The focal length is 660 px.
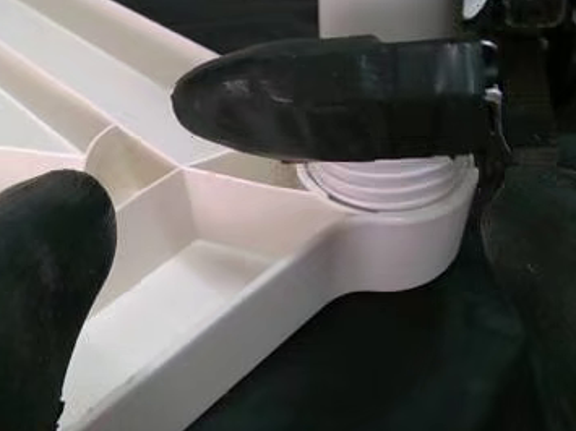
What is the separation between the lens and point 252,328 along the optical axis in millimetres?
172

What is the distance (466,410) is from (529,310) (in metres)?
0.10

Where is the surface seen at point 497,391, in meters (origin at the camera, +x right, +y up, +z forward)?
(0.056, -0.047, 0.183)

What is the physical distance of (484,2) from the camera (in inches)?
5.70

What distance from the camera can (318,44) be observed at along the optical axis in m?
0.14

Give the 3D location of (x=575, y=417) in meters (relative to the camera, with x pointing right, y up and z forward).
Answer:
(0.034, -0.024, 0.082)

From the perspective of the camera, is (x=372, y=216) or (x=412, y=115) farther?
(x=372, y=216)

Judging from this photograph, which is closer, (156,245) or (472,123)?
(472,123)

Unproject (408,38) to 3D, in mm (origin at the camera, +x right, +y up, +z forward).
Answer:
(29, 43, 156)

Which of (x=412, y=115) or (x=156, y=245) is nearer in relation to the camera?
(x=412, y=115)

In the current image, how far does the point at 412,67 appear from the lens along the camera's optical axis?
0.433 ft

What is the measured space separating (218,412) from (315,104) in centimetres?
8.6

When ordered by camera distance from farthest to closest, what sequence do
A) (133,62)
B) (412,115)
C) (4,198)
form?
(133,62)
(412,115)
(4,198)

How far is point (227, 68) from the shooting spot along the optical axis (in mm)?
145

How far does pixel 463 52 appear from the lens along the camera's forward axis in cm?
13.2

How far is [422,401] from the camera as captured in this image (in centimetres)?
17.7

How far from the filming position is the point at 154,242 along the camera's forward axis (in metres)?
0.19

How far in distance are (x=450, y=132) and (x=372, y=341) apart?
0.07 m

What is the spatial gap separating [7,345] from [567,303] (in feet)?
0.20

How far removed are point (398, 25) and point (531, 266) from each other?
0.279ft

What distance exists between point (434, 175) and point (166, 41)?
12.7cm

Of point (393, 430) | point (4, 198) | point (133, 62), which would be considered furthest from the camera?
point (133, 62)

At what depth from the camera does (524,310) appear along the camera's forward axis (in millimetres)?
90
